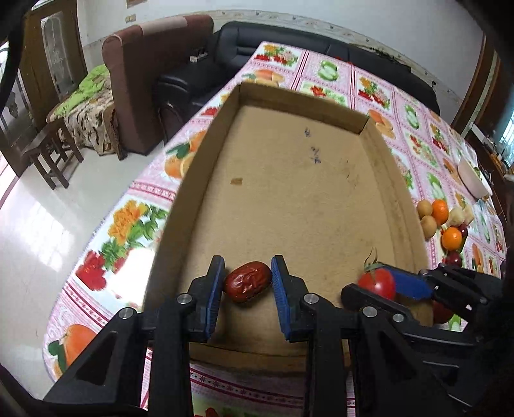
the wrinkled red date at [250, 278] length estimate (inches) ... 1
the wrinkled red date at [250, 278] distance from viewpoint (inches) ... 4
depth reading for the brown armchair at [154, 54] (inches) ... 32
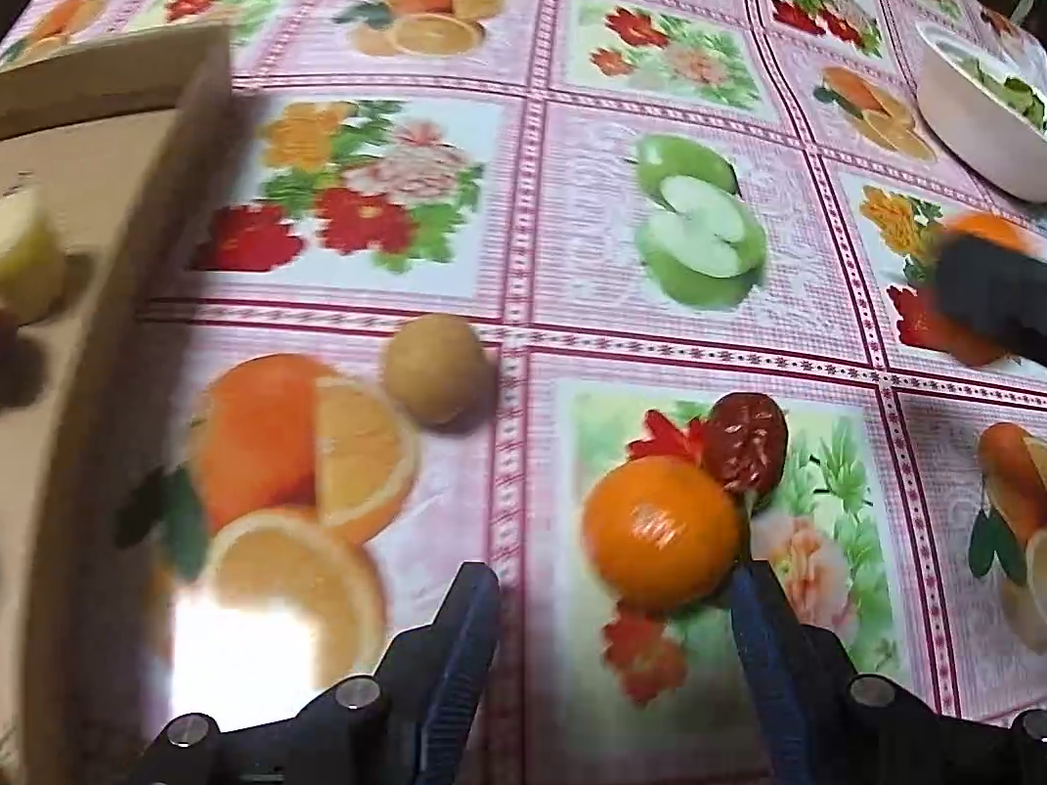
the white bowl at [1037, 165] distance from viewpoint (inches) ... 10
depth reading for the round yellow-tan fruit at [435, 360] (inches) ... 5
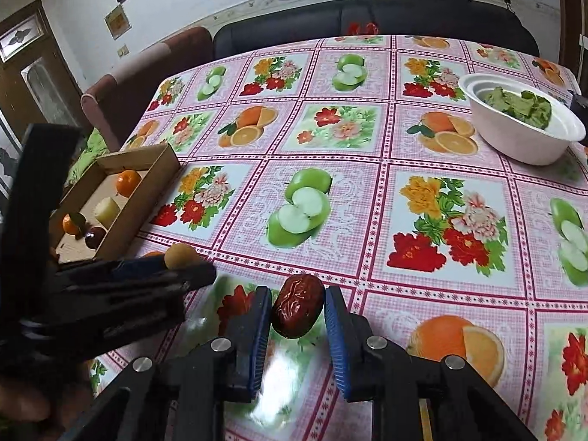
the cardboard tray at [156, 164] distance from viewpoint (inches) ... 11
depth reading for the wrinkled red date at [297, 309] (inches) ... 4
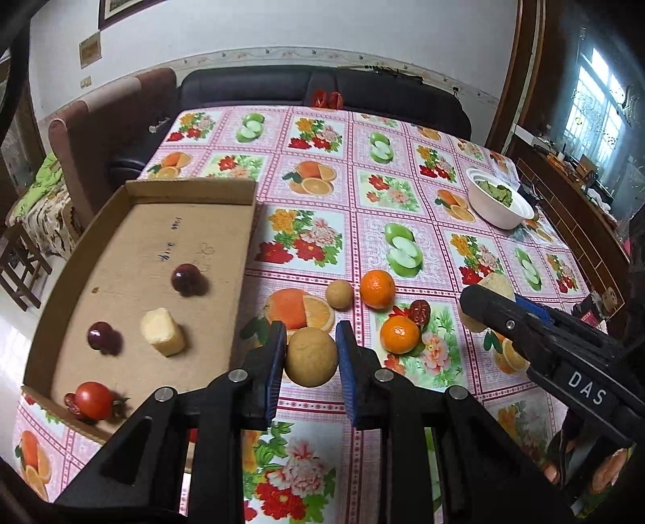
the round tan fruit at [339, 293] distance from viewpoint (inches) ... 9
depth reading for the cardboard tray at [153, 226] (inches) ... 11
